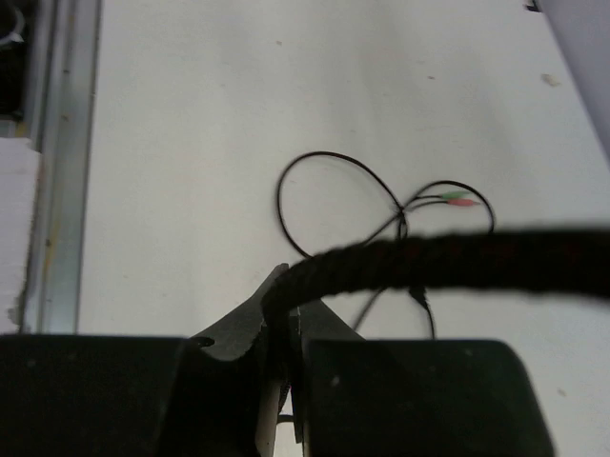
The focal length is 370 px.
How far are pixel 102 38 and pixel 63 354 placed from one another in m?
0.49

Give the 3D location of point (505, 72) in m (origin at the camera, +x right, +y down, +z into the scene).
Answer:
(0.310, -0.250, 0.571)

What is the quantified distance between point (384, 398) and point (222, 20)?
1.749 feet

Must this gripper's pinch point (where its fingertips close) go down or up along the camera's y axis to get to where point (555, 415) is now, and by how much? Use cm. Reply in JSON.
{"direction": "down", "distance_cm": 17.8}

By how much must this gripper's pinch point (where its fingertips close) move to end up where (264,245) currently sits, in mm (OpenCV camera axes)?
(-35, -5, 232)

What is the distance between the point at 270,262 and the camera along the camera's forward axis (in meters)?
0.38

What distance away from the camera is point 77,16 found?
0.42m

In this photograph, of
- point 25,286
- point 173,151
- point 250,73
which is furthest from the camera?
point 250,73

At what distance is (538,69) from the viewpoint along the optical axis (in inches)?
23.33

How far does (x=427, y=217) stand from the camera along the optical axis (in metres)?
0.44

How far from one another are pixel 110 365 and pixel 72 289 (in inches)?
13.69

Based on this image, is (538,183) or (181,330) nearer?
(181,330)

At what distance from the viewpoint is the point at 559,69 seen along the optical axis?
1.995 feet

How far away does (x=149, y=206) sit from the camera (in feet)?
1.20

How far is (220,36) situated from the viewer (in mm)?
458

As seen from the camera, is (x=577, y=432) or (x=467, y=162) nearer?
(x=577, y=432)

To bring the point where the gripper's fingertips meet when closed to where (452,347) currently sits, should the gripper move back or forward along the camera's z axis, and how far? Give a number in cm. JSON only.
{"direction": "back", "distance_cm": 11.6}

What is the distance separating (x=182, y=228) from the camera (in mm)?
365

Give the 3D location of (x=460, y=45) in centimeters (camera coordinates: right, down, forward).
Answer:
(23.9, -29.0, 56.7)

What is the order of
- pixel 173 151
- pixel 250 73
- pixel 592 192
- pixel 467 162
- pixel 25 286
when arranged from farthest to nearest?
pixel 592 192
pixel 467 162
pixel 250 73
pixel 173 151
pixel 25 286

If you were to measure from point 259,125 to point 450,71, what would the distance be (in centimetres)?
30.7

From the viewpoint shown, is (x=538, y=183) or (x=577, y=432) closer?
(x=577, y=432)

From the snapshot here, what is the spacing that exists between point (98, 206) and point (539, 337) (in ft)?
1.62

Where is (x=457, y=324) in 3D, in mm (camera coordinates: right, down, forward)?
(166, 98, 404)

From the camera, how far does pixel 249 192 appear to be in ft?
1.30

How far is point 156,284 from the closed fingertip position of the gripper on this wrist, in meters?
0.23

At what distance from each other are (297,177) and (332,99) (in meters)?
0.12
